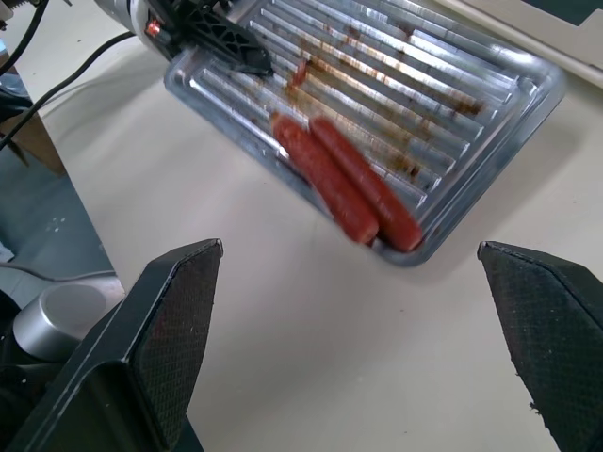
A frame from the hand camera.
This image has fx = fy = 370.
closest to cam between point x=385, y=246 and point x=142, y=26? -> point x=385, y=246
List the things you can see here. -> Two sausages, a metal tray, a pale table, black grippers, black cables, a silver cylindrical part
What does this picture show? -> Two reddish sausages lie side by side on a stained, ridged metal tray on a pale table, with black gripper jaws in the foreground and another black gripper at the tray's far corner.
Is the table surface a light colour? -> Yes, the table surface is off-white.
